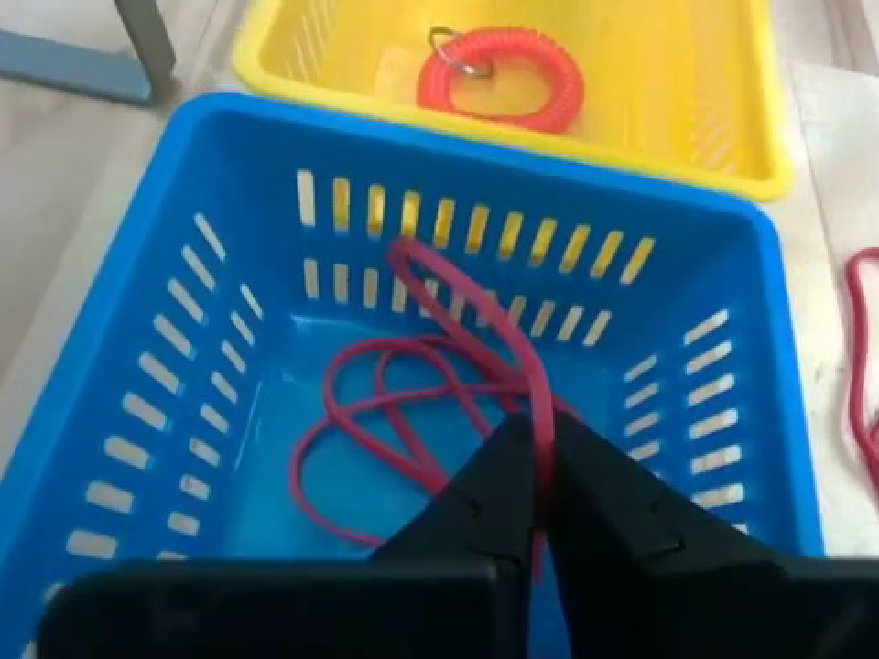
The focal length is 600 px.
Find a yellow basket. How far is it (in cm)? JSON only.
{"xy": [660, 35], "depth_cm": 20.8}
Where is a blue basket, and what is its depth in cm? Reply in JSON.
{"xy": [246, 282], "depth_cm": 12.6}
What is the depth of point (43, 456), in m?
0.075
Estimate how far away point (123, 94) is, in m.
0.168
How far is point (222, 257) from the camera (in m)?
0.115
